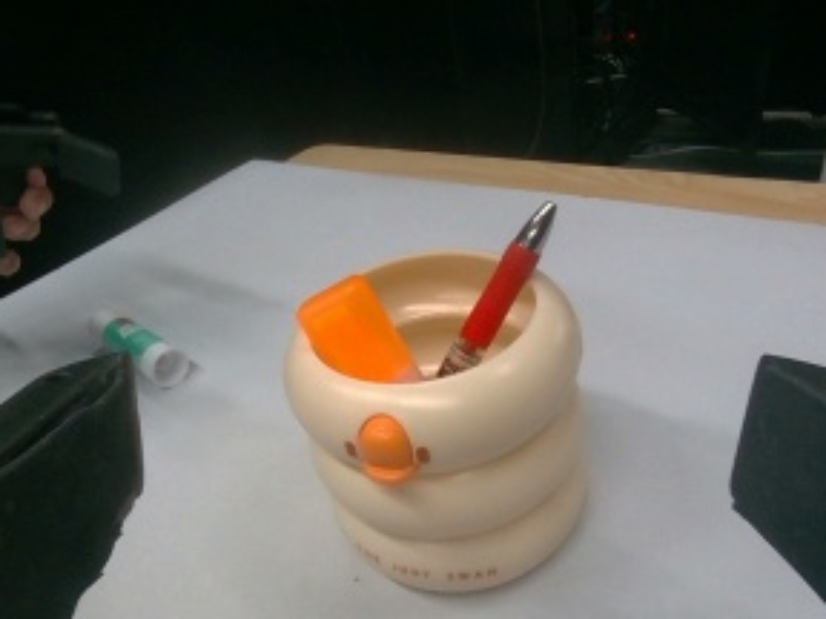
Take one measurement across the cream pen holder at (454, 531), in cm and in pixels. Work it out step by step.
Physical size ≈ 12.4 cm
Opposite edges: (429, 256), (442, 591)
Size in pixels = √((442 − 429)² + (591 − 256)²) = 335 px
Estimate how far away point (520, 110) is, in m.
1.559
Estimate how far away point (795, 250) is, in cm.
35.6
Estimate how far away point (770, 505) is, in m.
0.080
